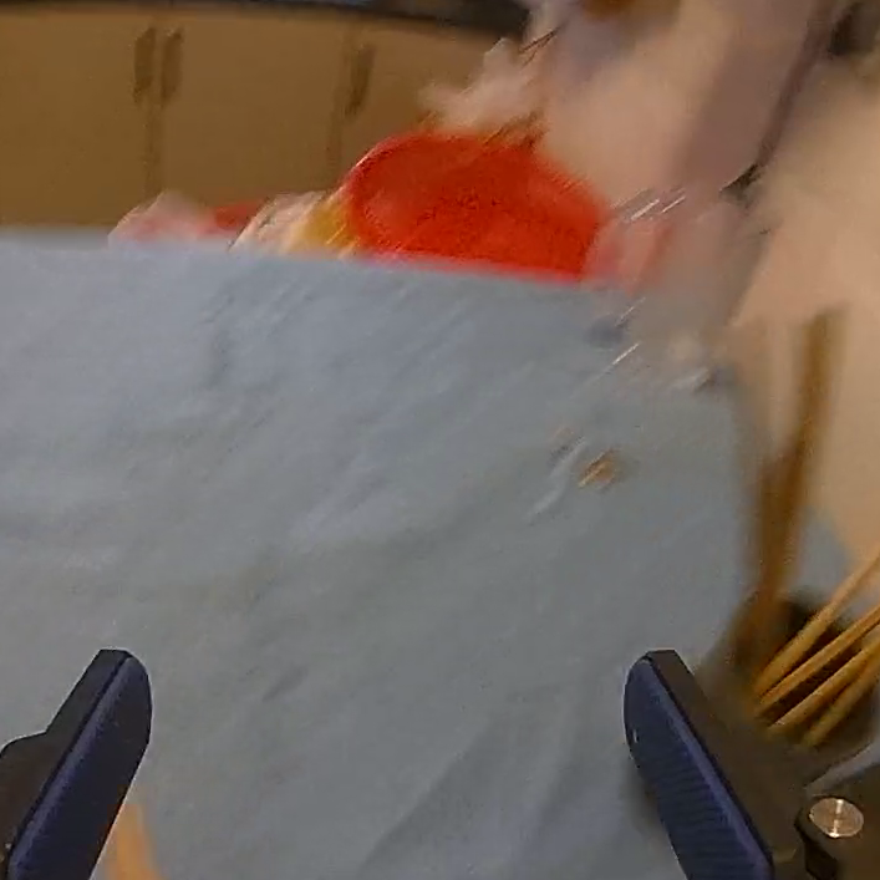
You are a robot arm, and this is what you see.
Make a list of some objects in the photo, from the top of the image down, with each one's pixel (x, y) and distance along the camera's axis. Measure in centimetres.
1. beige kitchen cabinet: [390, 65], 135.2 cm
2. clear plastic bag: [503, 96], 119.9 cm
3. beige kitchen cabinet: [250, 98], 136.5 cm
4. red plastic basket: [496, 202], 103.6 cm

